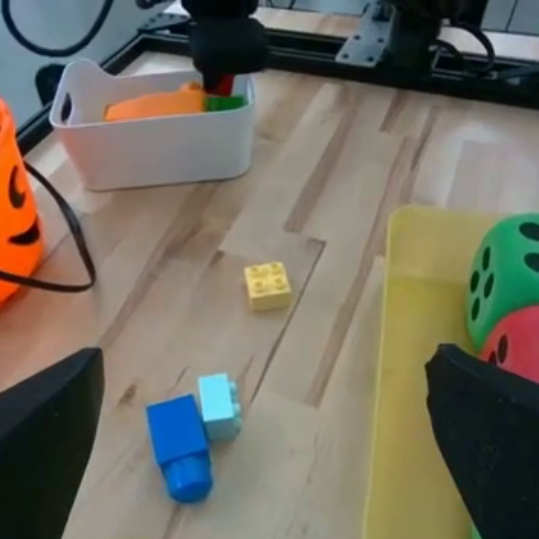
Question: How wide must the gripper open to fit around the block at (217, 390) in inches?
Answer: 1.0 in wide.

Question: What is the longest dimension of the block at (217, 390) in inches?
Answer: I'd guess 1.7 in.

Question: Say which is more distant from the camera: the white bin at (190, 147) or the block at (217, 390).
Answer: The white bin is the farther one.

